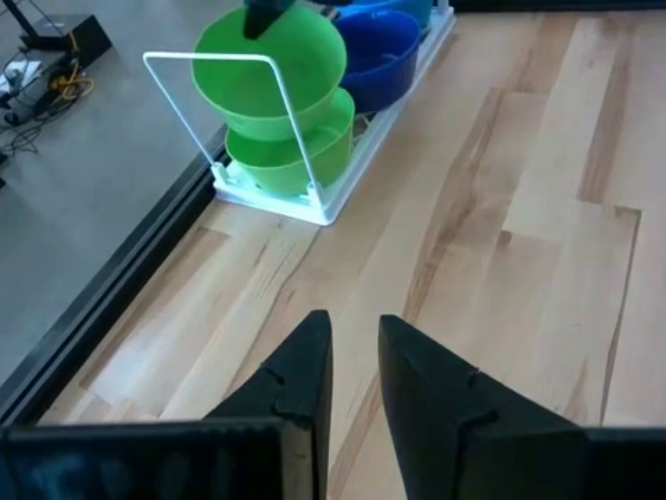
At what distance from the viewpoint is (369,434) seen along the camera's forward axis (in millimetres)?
279

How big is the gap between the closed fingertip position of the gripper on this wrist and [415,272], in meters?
0.240

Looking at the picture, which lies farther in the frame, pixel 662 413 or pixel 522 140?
pixel 522 140

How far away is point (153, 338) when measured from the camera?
0.362 meters

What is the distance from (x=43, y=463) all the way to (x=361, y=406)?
272mm

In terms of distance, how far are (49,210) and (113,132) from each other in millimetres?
542

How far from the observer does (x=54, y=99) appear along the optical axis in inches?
103.61

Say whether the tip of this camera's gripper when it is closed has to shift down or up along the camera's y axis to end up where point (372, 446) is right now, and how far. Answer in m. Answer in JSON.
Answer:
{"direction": "down", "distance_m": 0.100}

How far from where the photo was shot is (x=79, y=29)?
273.3cm

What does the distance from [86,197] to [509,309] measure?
6.989ft

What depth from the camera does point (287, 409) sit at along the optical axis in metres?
0.062

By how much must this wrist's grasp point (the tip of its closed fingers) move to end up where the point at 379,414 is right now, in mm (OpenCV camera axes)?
(23, 84, 175)

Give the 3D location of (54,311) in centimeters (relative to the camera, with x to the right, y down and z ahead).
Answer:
(-103.5, 23.0, 162.1)

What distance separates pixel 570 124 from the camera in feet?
1.313

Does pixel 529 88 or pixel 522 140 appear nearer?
pixel 522 140

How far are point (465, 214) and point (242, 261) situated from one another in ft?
0.629

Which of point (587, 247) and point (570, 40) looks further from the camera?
point (570, 40)

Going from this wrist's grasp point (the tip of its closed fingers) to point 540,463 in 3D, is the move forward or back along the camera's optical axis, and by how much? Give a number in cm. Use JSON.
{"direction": "back", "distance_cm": 6.6}

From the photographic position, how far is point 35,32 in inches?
107.48

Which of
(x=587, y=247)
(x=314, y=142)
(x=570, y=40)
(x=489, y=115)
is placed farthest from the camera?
(x=570, y=40)

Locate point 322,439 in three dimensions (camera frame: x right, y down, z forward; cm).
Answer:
(-0.2, 3.4, 7.9)

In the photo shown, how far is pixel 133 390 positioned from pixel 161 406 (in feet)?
0.099

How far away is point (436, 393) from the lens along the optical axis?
69 mm

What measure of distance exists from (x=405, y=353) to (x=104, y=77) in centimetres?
318.3

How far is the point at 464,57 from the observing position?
0.497 m

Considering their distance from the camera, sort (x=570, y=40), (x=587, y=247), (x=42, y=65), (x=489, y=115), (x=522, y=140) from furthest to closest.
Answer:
(x=42, y=65) → (x=570, y=40) → (x=489, y=115) → (x=522, y=140) → (x=587, y=247)

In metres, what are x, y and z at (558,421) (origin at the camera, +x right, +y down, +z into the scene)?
(0.031, 0.023, 0.062)
